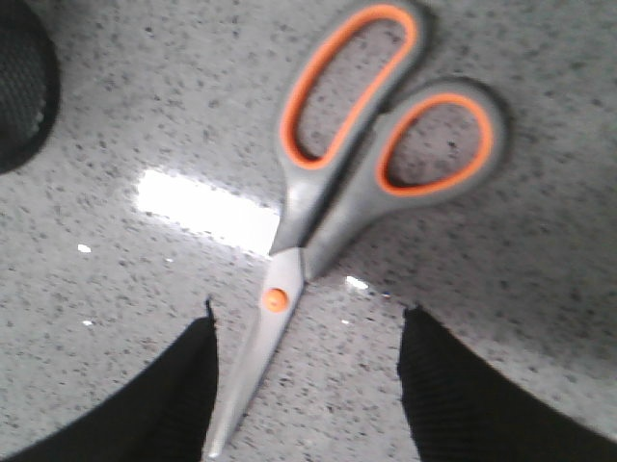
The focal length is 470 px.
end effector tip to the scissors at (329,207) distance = 0.073 meters
